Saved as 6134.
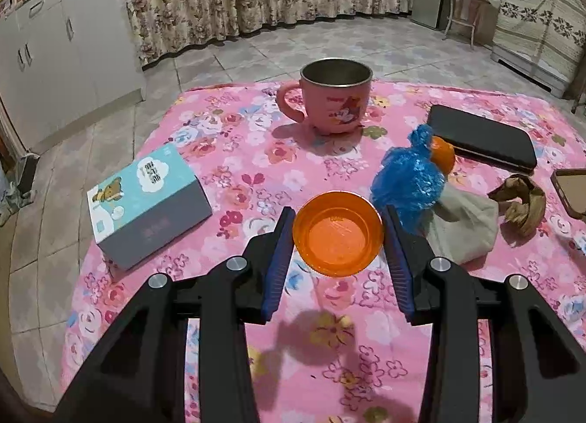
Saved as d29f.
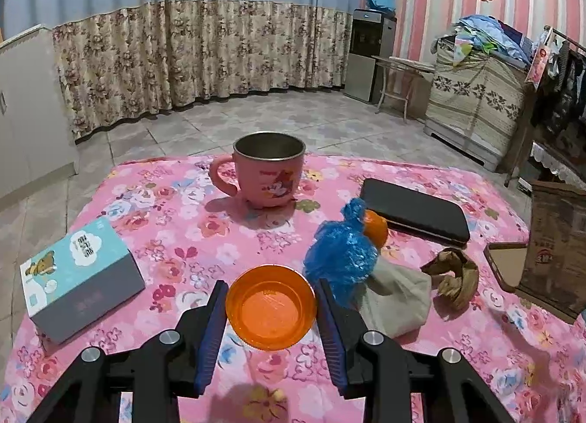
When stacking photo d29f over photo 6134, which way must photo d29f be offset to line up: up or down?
up

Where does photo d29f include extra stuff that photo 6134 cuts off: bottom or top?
top

